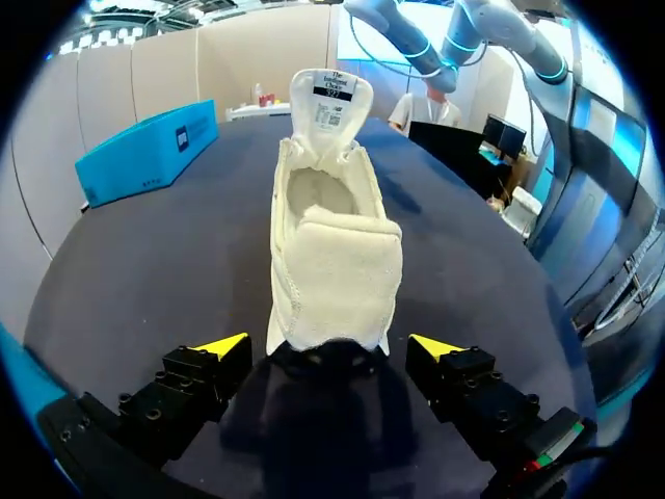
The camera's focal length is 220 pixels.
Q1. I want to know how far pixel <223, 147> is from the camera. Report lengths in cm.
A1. 49.1 cm

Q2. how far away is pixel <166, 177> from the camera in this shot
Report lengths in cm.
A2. 32.6 cm

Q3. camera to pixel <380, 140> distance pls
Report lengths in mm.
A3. 567 mm

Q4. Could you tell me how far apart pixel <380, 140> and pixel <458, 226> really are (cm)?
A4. 40.3 cm

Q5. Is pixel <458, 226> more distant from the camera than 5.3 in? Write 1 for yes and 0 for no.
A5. 1

